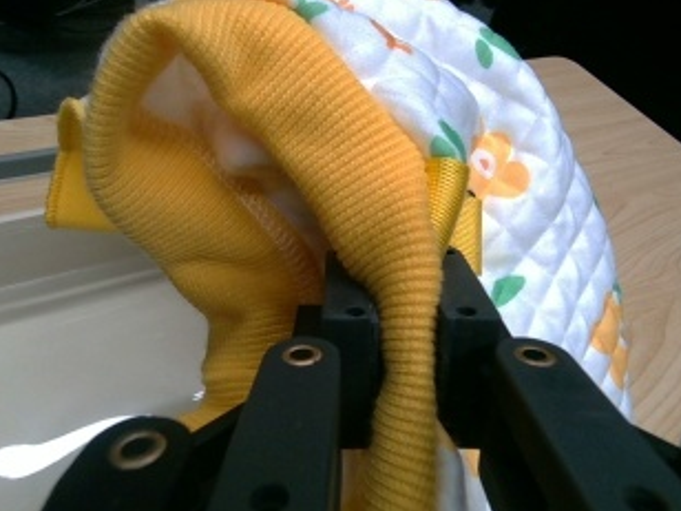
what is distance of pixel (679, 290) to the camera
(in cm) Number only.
37.8
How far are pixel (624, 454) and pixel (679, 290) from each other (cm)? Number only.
40.4
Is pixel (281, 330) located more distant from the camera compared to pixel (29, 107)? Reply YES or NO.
NO
